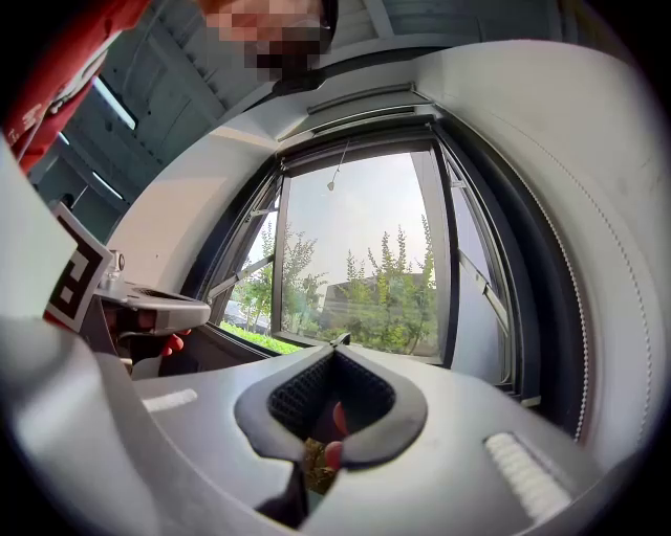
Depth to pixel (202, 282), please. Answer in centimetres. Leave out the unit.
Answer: 37.7
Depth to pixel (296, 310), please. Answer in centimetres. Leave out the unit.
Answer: 64.6
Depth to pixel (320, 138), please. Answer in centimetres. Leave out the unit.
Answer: 55.4
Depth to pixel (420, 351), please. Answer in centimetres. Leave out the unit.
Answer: 45.5
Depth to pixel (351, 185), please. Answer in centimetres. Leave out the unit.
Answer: 59.7
